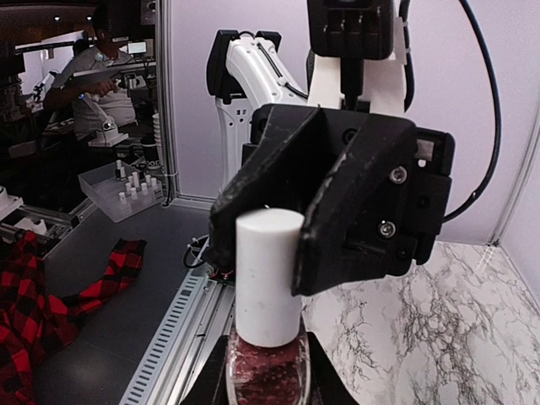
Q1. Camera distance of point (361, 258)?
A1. 0.100 m

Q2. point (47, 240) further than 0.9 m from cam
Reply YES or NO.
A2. NO

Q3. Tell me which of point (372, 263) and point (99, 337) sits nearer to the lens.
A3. point (372, 263)

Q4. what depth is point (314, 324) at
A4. 0.474 m

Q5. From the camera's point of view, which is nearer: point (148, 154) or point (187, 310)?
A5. point (187, 310)

